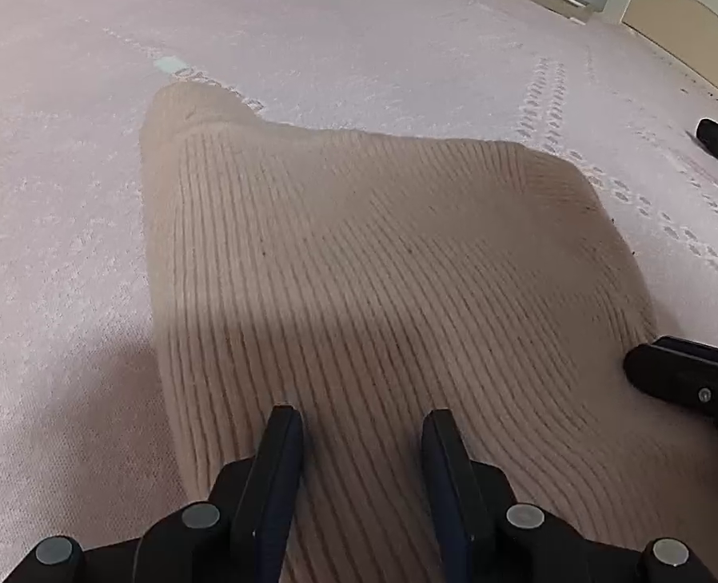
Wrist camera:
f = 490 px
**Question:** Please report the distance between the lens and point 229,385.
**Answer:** ~5.4 inches.

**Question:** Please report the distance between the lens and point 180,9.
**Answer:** ~16.6 inches.

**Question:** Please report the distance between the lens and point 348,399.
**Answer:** ~5.6 inches.

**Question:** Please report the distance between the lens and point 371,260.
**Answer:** ~7.3 inches.

